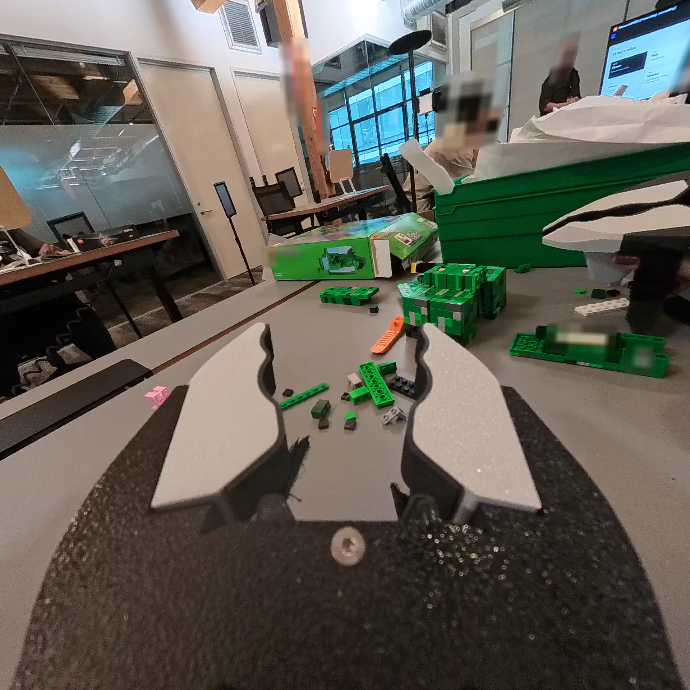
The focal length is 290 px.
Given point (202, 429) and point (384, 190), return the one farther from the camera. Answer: point (384, 190)
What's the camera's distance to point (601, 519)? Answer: 5.7 cm
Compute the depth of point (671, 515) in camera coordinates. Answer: 13.6 cm
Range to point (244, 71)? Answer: 382.8 cm
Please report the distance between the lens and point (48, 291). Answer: 118.0 cm
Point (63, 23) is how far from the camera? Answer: 254.9 cm
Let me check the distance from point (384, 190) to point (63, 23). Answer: 316.8 cm
